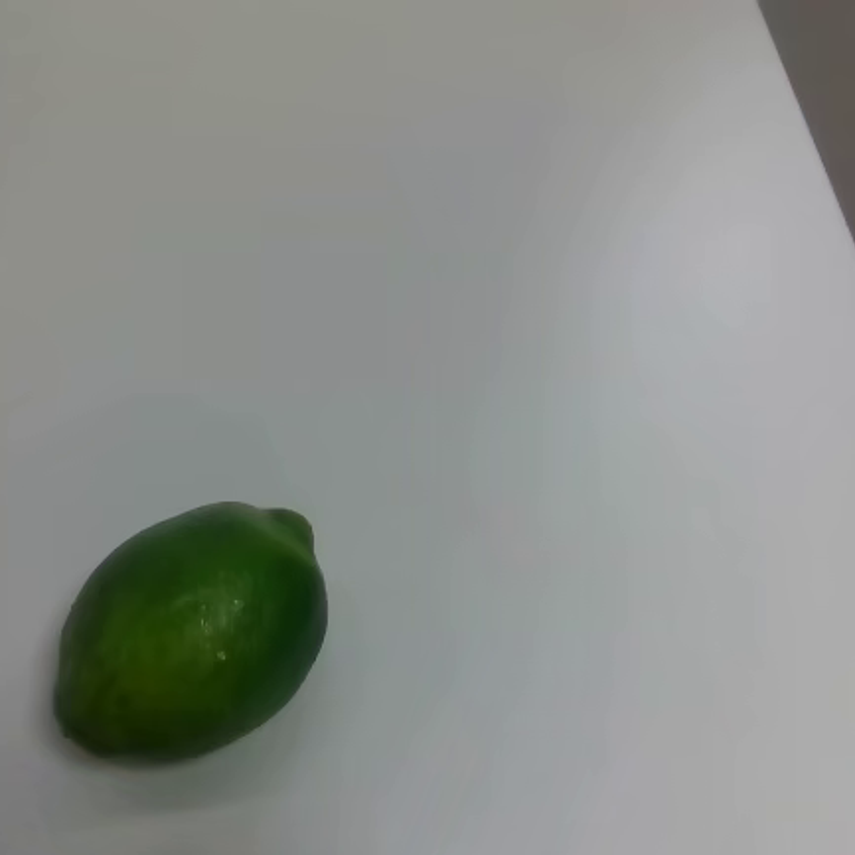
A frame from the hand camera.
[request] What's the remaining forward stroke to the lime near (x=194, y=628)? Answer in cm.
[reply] 19.5 centimetres
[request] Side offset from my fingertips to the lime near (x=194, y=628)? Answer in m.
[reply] Left: 0.051 metres
